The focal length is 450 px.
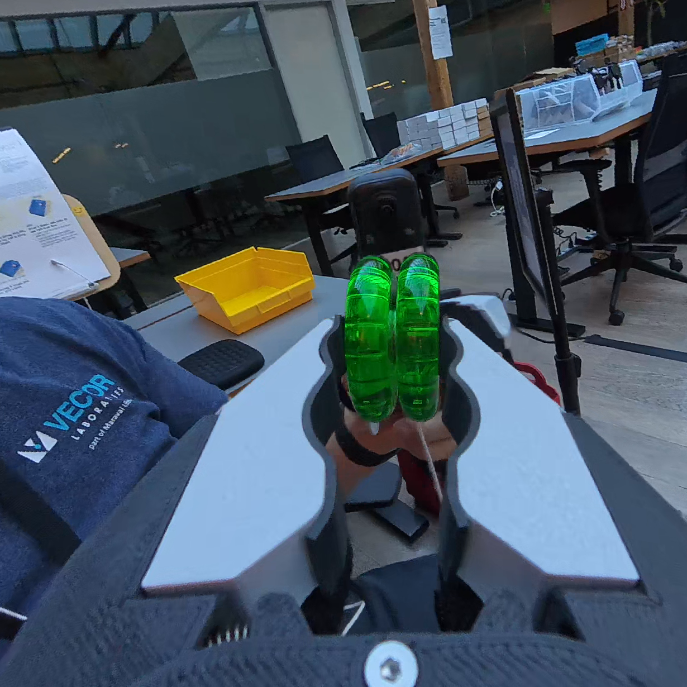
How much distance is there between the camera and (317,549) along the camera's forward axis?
2.79 inches

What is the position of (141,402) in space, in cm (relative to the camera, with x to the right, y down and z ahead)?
(-16.1, 5.0, 39.1)

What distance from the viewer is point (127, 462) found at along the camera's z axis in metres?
0.348

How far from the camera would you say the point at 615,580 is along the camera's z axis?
0.058m

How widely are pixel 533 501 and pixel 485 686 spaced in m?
0.031

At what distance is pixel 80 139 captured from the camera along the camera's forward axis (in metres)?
4.311

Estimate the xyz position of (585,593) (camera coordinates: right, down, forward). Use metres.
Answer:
(0.033, 0.035, 0.057)

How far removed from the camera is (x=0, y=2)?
12.671 feet

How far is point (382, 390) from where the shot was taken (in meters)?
0.137

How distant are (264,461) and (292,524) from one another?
0.051 ft

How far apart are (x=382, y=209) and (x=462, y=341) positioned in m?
0.195

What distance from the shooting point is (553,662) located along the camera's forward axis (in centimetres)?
4.7

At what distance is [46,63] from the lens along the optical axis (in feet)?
13.508

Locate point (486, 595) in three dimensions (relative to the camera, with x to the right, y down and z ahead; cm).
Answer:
(2.4, 4.2, 7.0)

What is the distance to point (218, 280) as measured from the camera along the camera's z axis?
118.6 centimetres
